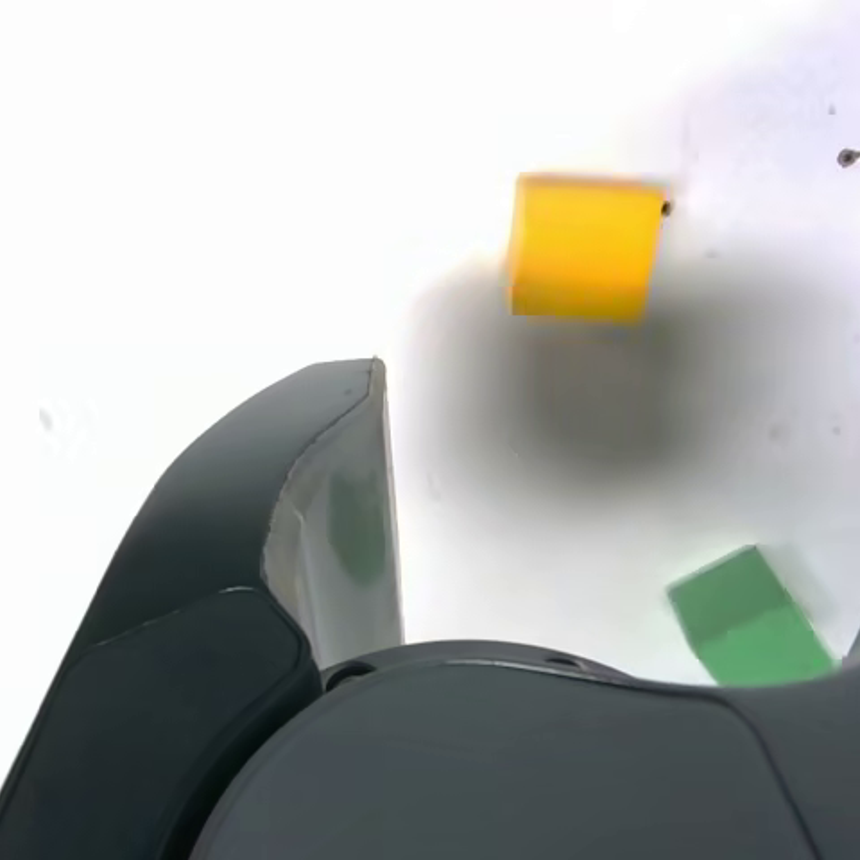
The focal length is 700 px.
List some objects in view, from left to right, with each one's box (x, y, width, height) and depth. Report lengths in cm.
- yellow block: [509, 174, 157, 148], 21.1 cm
- green block: [668, 546, 169, 140], 26.6 cm

